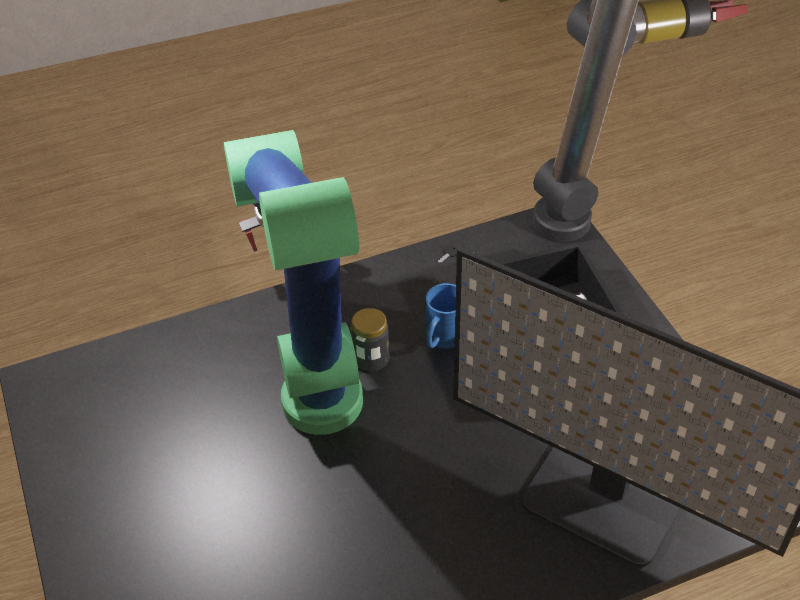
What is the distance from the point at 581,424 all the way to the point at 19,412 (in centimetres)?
94.4

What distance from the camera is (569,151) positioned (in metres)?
2.004

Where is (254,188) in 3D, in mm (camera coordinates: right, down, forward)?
(-216, -166, 1638)

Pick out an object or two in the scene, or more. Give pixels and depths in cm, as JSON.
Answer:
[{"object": "monitor", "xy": [625, 416], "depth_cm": 156.1}, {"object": "mug", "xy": [439, 320], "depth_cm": 189.5}]

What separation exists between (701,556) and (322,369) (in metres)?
0.643

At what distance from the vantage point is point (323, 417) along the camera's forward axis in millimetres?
1805

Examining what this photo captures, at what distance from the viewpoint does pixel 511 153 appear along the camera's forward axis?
12.027 ft

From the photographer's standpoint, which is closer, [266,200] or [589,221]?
[266,200]

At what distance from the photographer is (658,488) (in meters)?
1.627

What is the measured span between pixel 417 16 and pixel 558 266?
2443mm

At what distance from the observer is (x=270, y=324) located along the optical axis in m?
1.994

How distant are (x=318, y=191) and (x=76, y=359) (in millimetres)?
740

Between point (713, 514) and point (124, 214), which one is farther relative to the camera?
point (124, 214)

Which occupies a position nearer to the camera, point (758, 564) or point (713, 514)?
point (713, 514)

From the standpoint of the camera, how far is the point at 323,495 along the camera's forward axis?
5.721ft

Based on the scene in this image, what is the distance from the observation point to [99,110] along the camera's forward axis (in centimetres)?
387.1

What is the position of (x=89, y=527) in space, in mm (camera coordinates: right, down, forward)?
(-483, 354, 1713)

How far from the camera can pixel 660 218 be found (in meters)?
3.437
